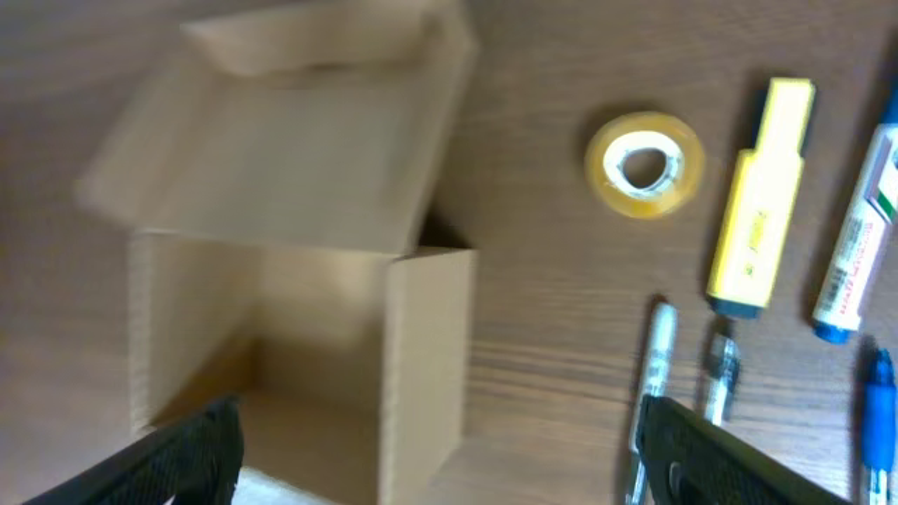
How far is the tape roll @ <637, 132> from where the fingertips are, in centimetres?
The gap is 20.1 cm.

Need the left-right offset of the blue-capped marker @ <874, 399> wrt the fingertips. Give it in centimetres.
Probably 20.3 cm right.

Tell me whether the yellow highlighter @ <772, 163> is above or below the gripper axis in the wrist view, and how far. Give it in centimetres.
Looks like 1.9 cm up.

